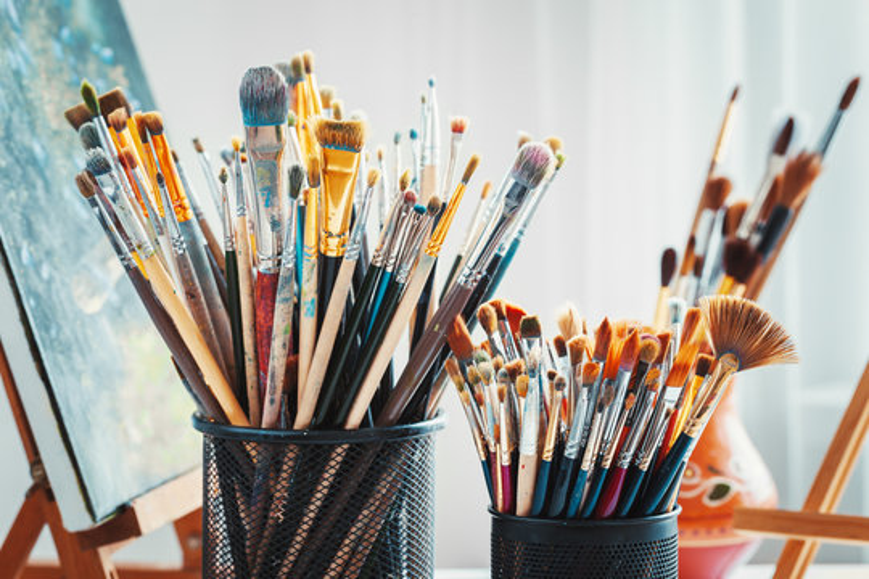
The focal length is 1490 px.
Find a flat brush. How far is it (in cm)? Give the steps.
Pixel: (472, 272)
Edges: (382, 423), (546, 147)
Apparent size = sqrt((546 - 382)^2 + (423 - 147)^2) = 321 px
Actual size: about 12.6 cm
Depth = focal length * actual size / apparent size = 1490 * 12.6 / 321 = 58.5 cm
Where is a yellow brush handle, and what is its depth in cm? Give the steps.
Pixel: (248, 317)
Edges: (240, 216), (256, 427)
Apparent size = sqrt((256 - 240)^2 + (427 - 216)^2) = 212 px
Actual size: about 8.3 cm
Depth = focal length * actual size / apparent size = 1490 * 8.3 / 212 = 58.3 cm
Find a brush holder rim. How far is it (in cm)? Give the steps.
Pixel: (317, 433)
Edges: (198, 430), (443, 427)
Apparent size = sqrt((443 - 198)^2 + (430 - 427)^2) = 245 px
Actual size: about 9.4 cm
Depth = focal length * actual size / apparent size = 1490 * 9.4 / 245 = 57.2 cm
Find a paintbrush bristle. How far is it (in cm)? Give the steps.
Pixel: (745, 332)
Edges: (700, 304), (794, 362)
Apparent size = sqrt((794 - 700)^2 + (362 - 304)^2) = 110 px
Actual size: about 4.3 cm
Depth = focal length * actual size / apparent size = 1490 * 4.3 / 110 = 58.2 cm
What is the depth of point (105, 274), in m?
0.72
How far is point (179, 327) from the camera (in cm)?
57.3
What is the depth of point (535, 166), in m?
0.57
